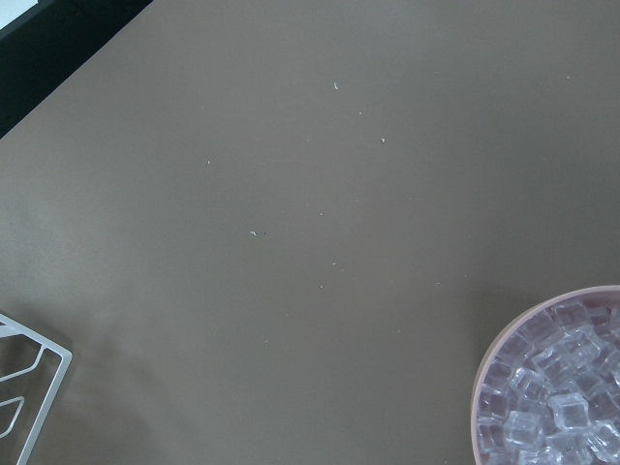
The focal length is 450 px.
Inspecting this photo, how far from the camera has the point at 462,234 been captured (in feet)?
1.36

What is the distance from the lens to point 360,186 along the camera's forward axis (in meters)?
0.43

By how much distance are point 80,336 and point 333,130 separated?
0.33m

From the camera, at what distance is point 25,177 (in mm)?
482

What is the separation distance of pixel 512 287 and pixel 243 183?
27.1 centimetres

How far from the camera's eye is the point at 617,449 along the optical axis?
0.34m

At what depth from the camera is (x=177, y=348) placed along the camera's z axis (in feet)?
1.46

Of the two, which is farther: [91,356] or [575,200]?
[91,356]

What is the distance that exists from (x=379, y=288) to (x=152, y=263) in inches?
8.94

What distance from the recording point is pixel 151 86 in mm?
469

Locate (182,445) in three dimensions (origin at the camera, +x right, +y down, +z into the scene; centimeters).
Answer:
(-12.4, 20.4, 43.7)

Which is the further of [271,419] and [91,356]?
[91,356]

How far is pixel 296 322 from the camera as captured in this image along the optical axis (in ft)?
1.41

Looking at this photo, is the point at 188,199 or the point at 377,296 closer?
the point at 377,296

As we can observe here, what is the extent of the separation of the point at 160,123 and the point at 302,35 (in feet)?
0.56

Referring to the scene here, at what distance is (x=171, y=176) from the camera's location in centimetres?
45.9

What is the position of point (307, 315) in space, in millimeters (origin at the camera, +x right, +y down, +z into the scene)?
(-3, 76, 429)

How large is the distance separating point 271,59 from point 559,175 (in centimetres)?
29.5

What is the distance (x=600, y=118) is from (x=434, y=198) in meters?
0.16

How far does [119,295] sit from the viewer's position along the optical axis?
457 mm

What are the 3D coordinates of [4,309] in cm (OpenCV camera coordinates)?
(-32.3, 7.9, 47.4)
